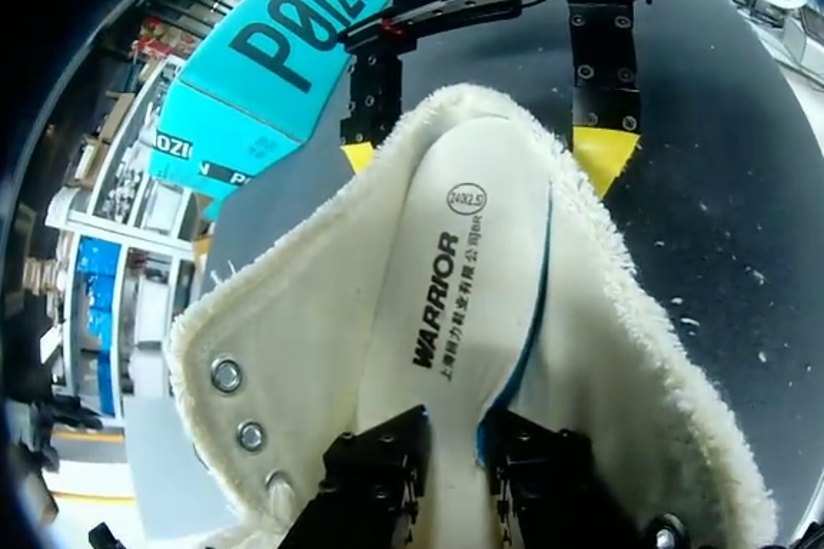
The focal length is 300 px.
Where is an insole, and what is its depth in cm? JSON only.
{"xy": [461, 295], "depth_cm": 10.3}
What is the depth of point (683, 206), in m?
0.09
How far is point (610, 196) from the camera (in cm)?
10.7
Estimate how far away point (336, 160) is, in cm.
19.9
